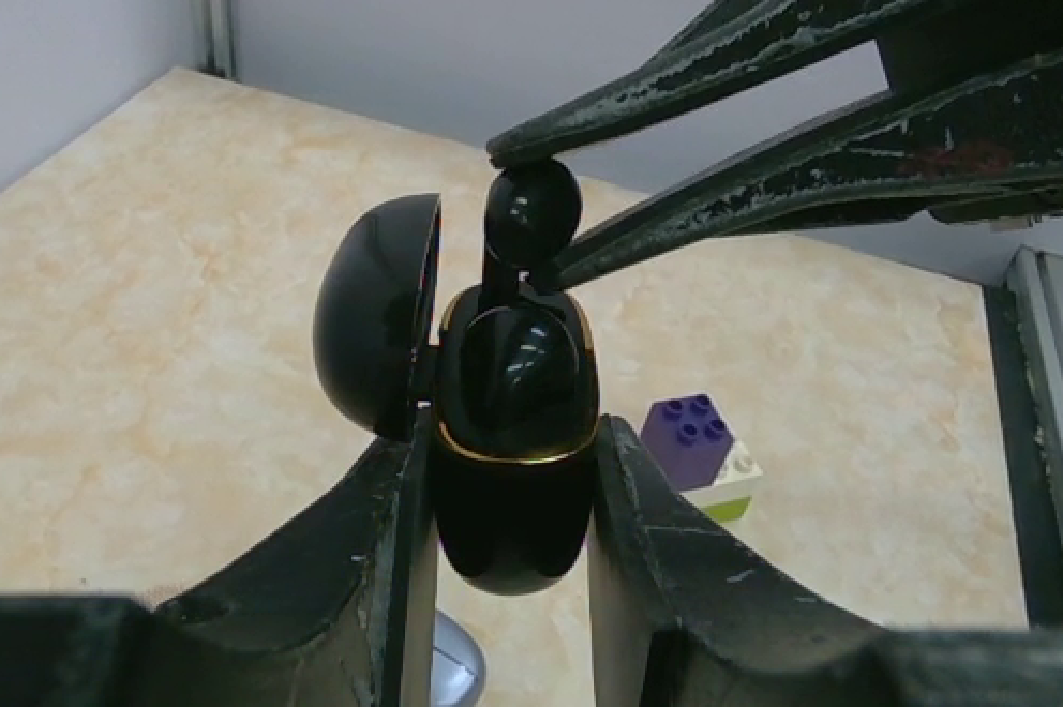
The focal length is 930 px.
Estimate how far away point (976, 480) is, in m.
0.56
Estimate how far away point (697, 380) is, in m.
0.60
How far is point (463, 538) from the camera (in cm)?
12.3
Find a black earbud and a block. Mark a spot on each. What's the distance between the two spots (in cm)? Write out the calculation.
Black earbud: at (532, 206), depth: about 13.2 cm
Block: at (697, 453), depth: about 45.6 cm
Offset in the image plane: about 12.0 cm
Depth offset = 45.6 - 13.2 = 32.4 cm
Straight-line distance = sqrt(offset in the image plane^2 + depth offset^2) = sqrt(12.0^2 + 32.4^2) = 34.6 cm
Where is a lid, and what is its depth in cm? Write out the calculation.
Position in the image: (376, 309)
Edge pixels: (317, 303), (430, 317)
Size in the image = sqrt((430 - 317)^2 + (317 - 303)^2) = 114 px
True size: about 1.5 cm
Depth = focal length * true size / size in the image = 930 * 1.5 / 114 = 12.2 cm
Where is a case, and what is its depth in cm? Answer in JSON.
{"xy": [511, 504], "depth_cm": 11.8}
